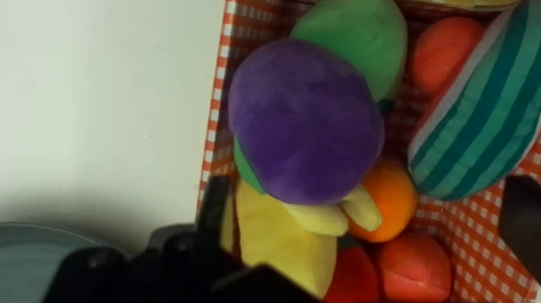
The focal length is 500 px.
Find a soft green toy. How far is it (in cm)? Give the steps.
Location: (364, 27)
Edge pixels: (319, 1), (404, 65)
Apparent size = √((404 - 319)² + (65 - 1)²) = 106 px
Real size ≈ 6.0 cm
Distance from the camera = focal length × real size / apparent size = 500 × 6.0 / 106 = 28.3 cm
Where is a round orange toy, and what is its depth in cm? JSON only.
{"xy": [394, 199], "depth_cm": 30.5}
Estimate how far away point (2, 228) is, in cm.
34.0
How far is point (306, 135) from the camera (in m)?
0.21
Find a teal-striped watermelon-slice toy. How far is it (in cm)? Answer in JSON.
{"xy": [491, 106], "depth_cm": 24.2}
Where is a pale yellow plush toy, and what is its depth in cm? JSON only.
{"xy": [278, 239], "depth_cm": 25.0}
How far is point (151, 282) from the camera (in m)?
0.11
